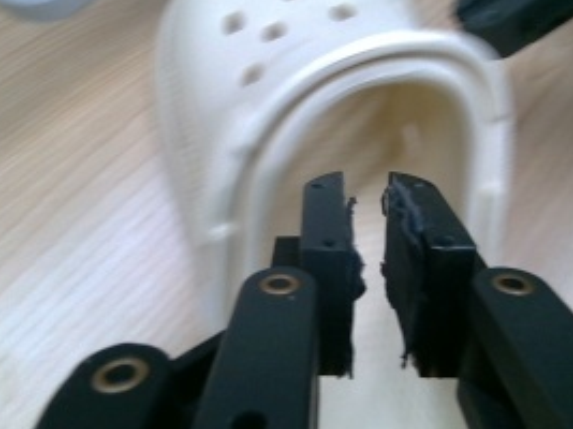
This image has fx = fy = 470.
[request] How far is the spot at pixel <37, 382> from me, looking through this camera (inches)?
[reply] 7.0 in.
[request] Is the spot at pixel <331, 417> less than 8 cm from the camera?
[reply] no
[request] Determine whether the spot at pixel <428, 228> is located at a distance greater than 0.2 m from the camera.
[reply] no
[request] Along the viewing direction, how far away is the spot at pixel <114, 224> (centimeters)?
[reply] I'd say 19.8 cm.
